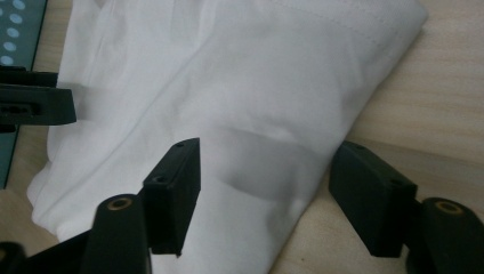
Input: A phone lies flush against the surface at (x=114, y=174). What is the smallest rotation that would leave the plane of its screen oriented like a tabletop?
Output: Roughly 13 degrees.
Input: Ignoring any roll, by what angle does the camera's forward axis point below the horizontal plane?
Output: Roughly 59 degrees.
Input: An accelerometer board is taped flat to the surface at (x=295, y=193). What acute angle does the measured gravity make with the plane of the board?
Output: Roughly 47 degrees.
